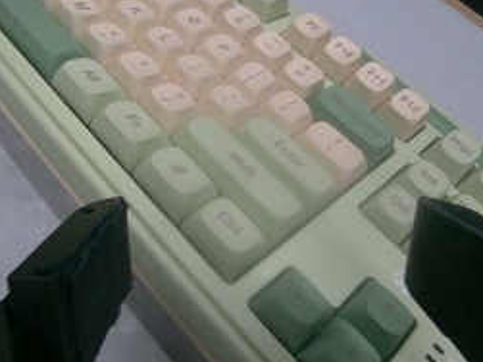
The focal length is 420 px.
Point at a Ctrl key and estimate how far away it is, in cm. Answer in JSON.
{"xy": [226, 237], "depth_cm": 12.1}
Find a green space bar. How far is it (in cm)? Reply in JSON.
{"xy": [14, 8], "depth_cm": 15.0}
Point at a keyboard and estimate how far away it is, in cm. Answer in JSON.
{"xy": [199, 103], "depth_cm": 15.4}
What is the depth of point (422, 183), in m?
0.152
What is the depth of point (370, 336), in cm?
11.8
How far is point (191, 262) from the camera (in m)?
0.120
